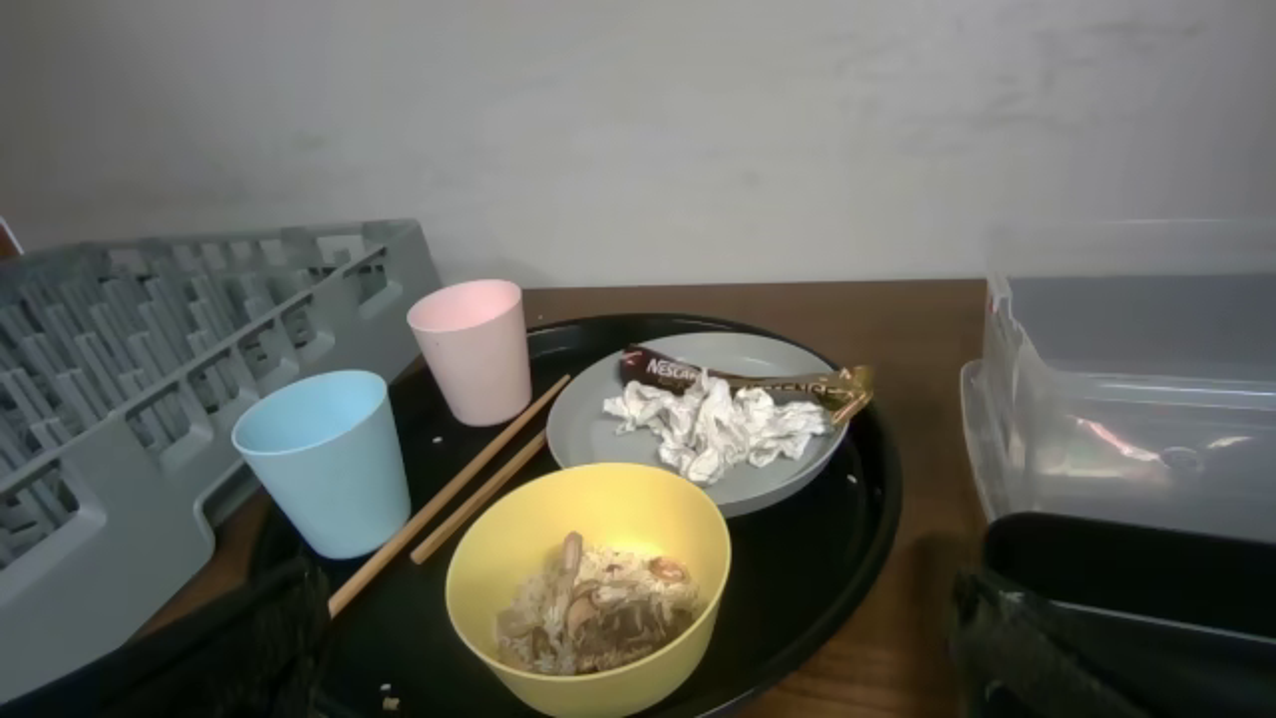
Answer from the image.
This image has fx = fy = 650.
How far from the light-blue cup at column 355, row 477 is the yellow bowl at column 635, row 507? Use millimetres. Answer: 142 mm
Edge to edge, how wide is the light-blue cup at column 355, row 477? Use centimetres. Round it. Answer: 7 cm
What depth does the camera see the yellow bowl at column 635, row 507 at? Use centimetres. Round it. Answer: 32 cm
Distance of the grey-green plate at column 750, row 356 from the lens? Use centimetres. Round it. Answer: 46 cm
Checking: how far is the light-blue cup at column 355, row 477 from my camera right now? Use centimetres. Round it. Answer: 33 cm
